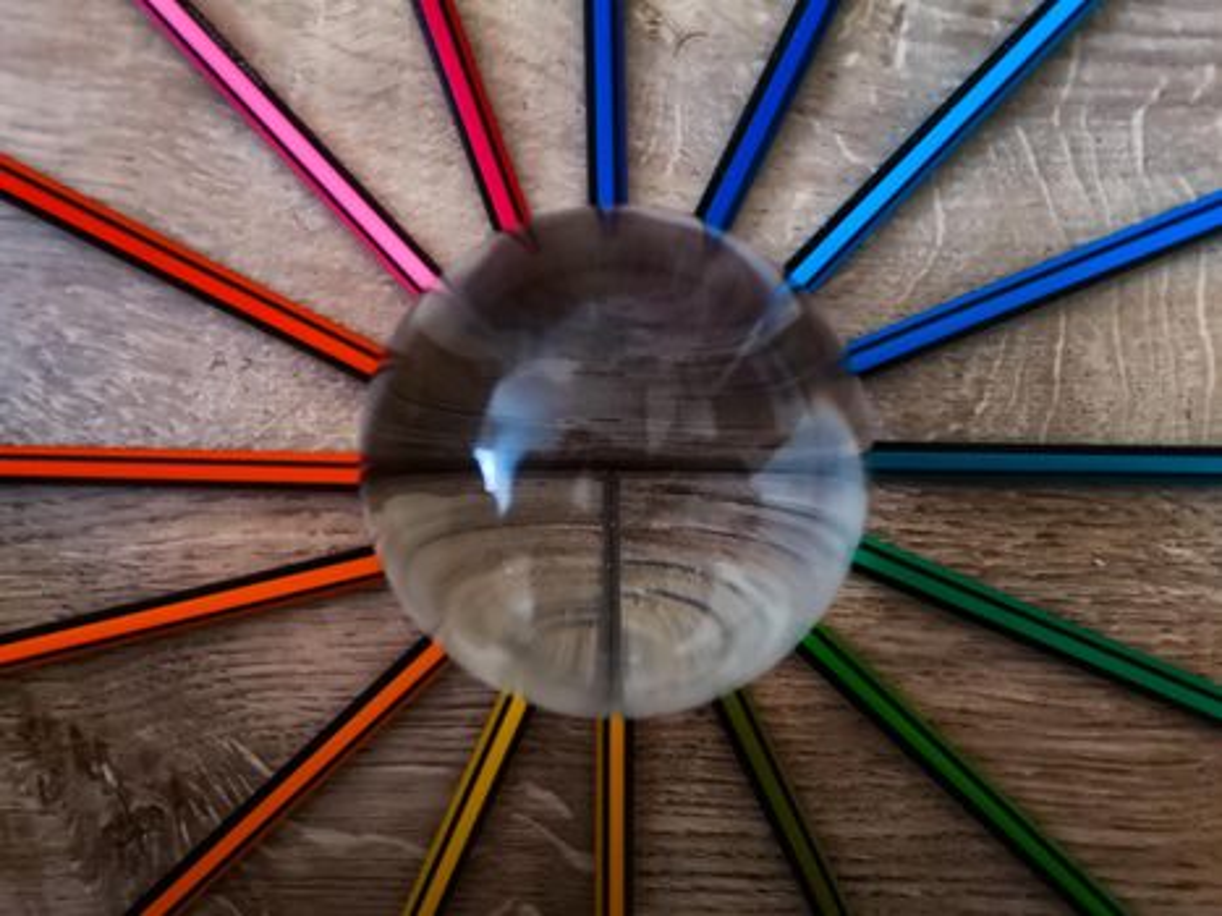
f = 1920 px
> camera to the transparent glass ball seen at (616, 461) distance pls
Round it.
0.30m
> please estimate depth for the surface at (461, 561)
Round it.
0.30m
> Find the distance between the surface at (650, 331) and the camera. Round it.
0.30m
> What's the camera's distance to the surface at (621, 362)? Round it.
0.29m
